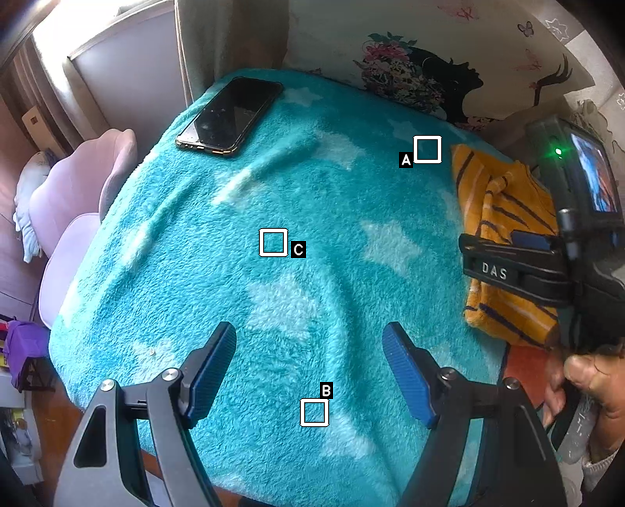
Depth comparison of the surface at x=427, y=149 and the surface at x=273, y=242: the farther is the surface at x=427, y=149.
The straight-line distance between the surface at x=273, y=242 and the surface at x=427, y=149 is 21.9 centimetres.
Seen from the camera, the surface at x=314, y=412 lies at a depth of 14.4 centimetres.
